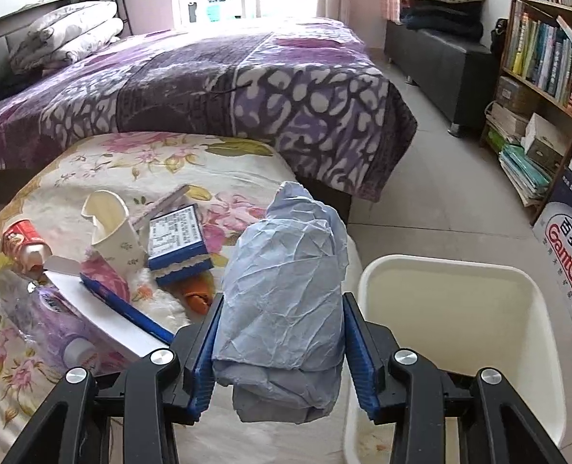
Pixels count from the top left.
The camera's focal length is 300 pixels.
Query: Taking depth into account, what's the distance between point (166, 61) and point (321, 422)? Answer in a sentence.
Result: Measured in 3D, the distance from point (166, 61) to point (321, 422) is 73.6 centimetres.
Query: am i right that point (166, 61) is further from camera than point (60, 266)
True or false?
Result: True.
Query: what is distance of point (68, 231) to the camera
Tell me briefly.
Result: The picture puts point (68, 231) at a depth of 31.9 centimetres.
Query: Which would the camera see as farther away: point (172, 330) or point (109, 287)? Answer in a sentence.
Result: Of the two, point (172, 330) and point (109, 287), the farther is point (109, 287).
